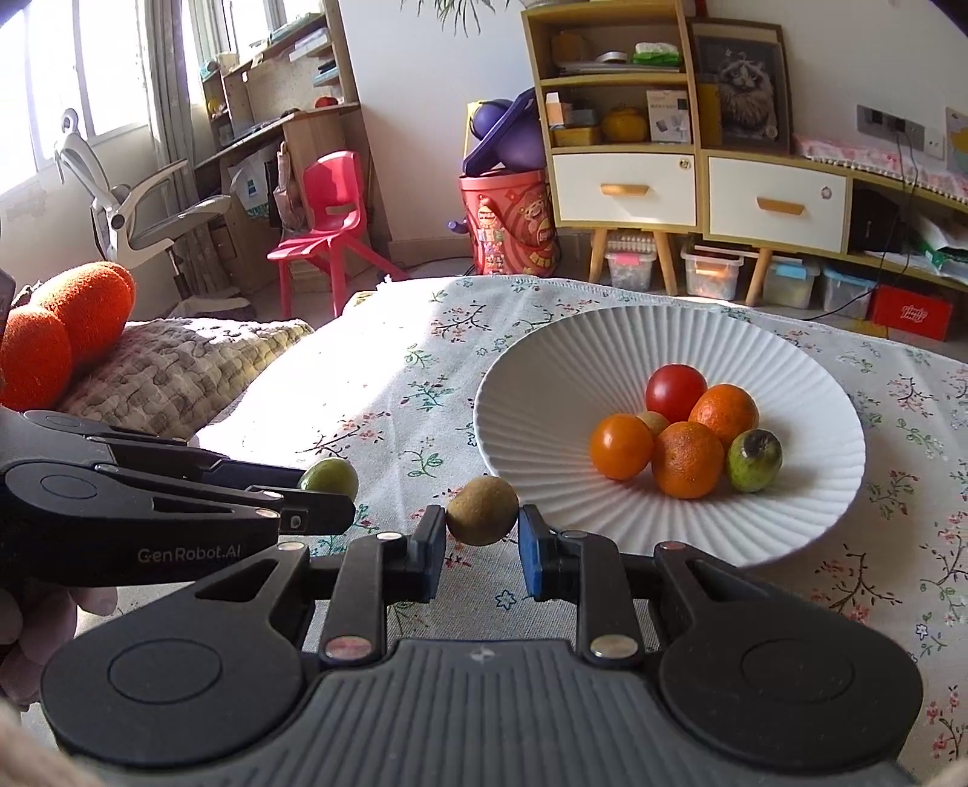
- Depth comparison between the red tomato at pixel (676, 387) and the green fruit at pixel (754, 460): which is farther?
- the red tomato
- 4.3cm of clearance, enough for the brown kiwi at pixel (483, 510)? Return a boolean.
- true
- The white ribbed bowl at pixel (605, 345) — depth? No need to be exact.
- roughly 29cm
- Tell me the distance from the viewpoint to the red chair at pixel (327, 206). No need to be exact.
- roughly 139cm
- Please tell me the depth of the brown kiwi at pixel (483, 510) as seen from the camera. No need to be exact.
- roughly 13cm
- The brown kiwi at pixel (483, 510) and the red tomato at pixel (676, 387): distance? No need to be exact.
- roughly 15cm
